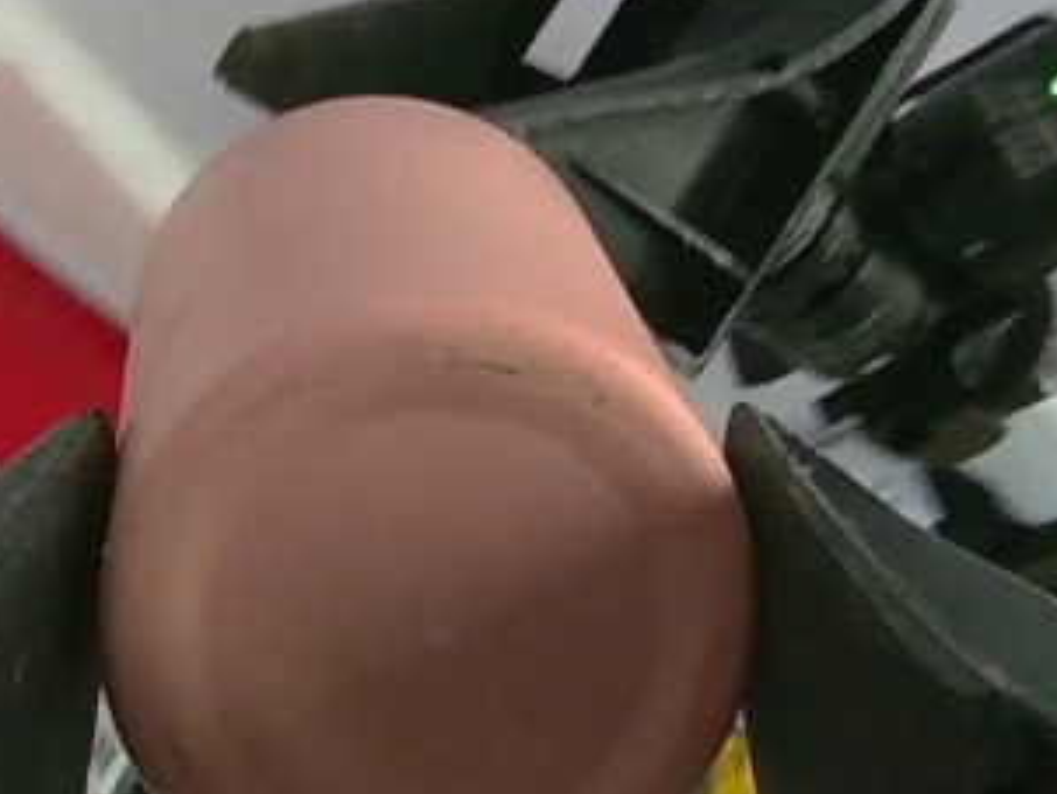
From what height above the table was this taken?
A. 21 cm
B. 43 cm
B.
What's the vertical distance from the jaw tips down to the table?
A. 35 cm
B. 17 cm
A.
